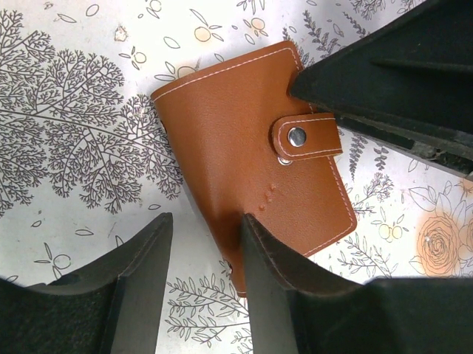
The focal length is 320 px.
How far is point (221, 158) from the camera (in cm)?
14.7
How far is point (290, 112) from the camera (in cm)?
15.6
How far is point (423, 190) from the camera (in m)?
0.207
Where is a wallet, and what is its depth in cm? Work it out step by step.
Position in the image: (256, 144)
Edges: (192, 196), (336, 128)
Size in the image = √((336 − 192)² + (196 − 128)²) = 159 px
Real size ≈ 8.0 cm
Depth = focal length × real size ÷ size in the image = 320 × 8.0 ÷ 159 = 16.1 cm
